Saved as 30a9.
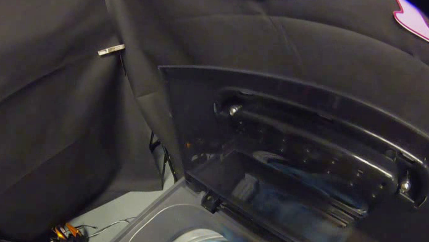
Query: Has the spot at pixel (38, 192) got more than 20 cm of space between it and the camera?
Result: yes
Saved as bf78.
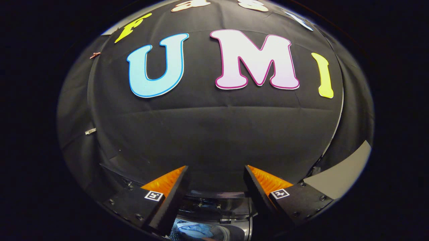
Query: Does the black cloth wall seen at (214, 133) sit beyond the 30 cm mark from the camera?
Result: yes
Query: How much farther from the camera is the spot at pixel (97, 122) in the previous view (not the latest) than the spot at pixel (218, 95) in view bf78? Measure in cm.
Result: 38.5 cm
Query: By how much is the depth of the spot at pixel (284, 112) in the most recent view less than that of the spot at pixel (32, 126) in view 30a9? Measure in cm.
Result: 14.8 cm
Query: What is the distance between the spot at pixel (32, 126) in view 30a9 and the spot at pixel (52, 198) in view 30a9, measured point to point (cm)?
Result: 39.8 cm
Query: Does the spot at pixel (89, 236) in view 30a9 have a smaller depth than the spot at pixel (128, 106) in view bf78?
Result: no
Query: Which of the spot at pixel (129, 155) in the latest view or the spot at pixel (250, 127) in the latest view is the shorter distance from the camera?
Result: the spot at pixel (250, 127) in the latest view
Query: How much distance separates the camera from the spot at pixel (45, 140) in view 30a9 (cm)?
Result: 62.1 cm
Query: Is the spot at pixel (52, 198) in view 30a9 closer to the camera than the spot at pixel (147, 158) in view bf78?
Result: no
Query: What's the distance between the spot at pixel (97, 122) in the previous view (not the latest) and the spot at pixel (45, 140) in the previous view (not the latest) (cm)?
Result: 25.5 cm
